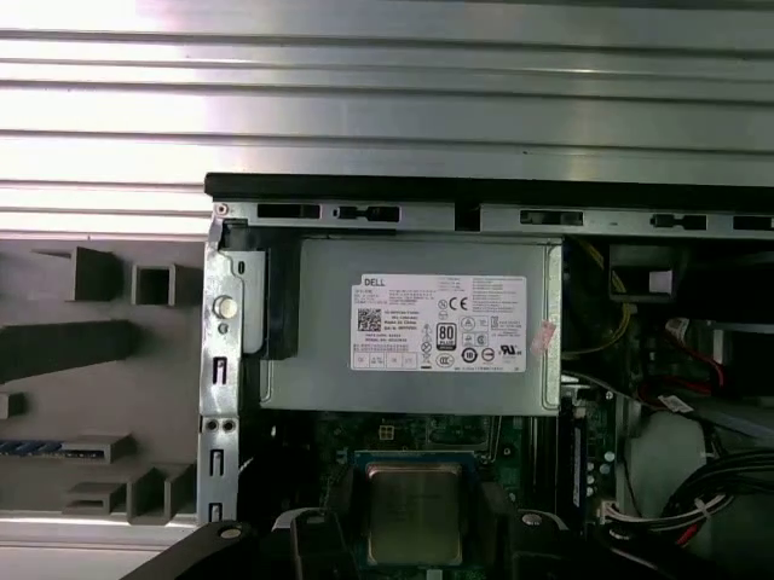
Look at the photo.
How wide is the power-supply box where the fingers would close on it (inches)?
=> approx. 3.0 inches
How long is the power-supply box physically (inches)?
=> approx. 4.5 inches
Measure the straight-line distance from the cpu at [414, 514] to the power-supply box at [411, 319]. Report lengths in inches.
=> approx. 3.4 inches
What is the depth value of the power-supply box (inches)?
=> approx. 8.3 inches
